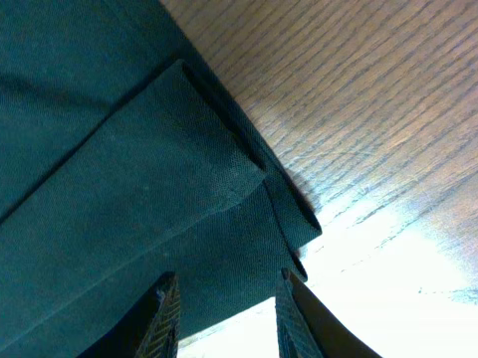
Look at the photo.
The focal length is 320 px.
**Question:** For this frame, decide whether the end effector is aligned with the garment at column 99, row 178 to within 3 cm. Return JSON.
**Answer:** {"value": false}

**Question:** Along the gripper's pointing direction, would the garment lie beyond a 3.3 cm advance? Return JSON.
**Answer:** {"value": true}

